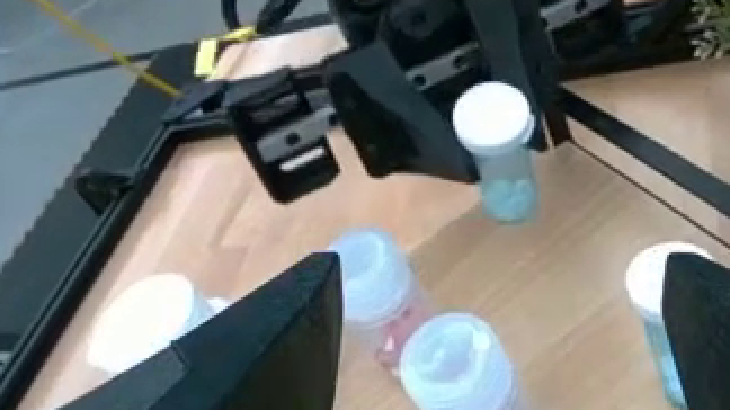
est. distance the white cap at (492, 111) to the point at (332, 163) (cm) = 11
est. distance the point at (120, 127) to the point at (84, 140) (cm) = 18
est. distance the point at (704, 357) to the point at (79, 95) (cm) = 345
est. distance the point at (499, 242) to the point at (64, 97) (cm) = 331
